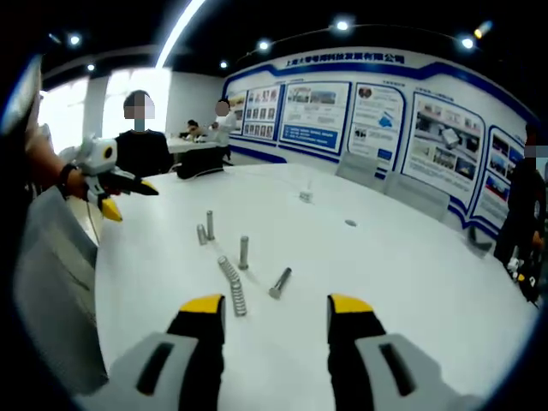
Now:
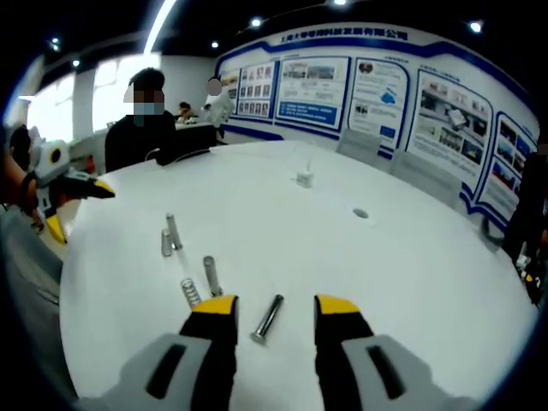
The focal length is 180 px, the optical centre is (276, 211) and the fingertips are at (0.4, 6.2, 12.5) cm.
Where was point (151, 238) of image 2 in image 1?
[186, 233]
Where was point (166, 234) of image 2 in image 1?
[200, 228]
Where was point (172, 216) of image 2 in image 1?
[211, 213]
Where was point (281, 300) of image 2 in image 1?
[289, 272]
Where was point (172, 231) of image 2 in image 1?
[209, 225]
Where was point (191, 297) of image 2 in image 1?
[225, 270]
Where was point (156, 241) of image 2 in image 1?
[191, 234]
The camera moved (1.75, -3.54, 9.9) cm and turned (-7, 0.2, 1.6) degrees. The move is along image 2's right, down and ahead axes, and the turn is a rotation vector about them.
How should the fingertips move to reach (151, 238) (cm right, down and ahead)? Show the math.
Match in image 1: (186, 233)
Lens distortion: too large to triangulate
Estimated depth ≈ 23.8 cm
Right of the camera ≈ -20.2 cm
Down from the camera ≈ 4.3 cm
From the fingertips = (right, down, depth) - fingertips = (-20.2, 4.3, 23.8) - (0.4, 6.2, 12.5) = (-20.6, -1.9, 11.3) cm
Would closing now pinch that exact spot? no
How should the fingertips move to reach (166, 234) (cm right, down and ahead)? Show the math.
Match in image 1: (200, 228)
Lens distortion: too large to triangulate
Estimated depth ≈ 24.0 cm
Right of the camera ≈ -17.1 cm
Down from the camera ≈ 3.5 cm
From the fingertips = (right, down, depth) - fingertips = (-17.1, 3.5, 24.0) - (0.4, 6.2, 12.5) = (-17.5, -2.7, 11.5) cm
Would closing now pinch that exact spot? no
